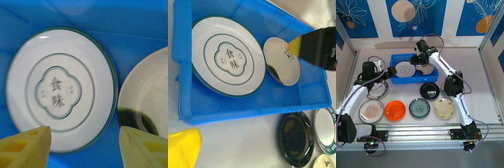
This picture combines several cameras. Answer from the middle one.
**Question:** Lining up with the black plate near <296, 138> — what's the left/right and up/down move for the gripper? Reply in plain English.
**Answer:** Aiming the tool tip at the black plate near <296, 138> without moving forward requires 3.1 inches right and 9.1 inches down.

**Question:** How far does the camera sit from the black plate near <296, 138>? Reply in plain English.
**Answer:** Looking through the camera, the black plate near <296, 138> is about 15.0 inches away.

